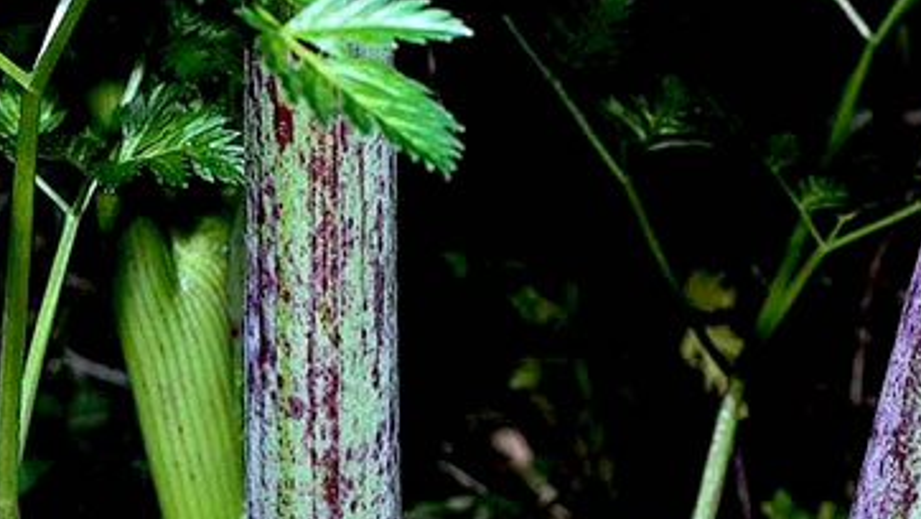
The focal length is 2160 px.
the green stem near (321, 398)–the finely divided leaf near (372, 19) distance (centimeters): 11.8
farther from lens, the finely divided leaf near (372, 19) or the green stem near (321, 398): green stem
camera depth of the green bud sheath near (189, 436) (centimeters): 59.2
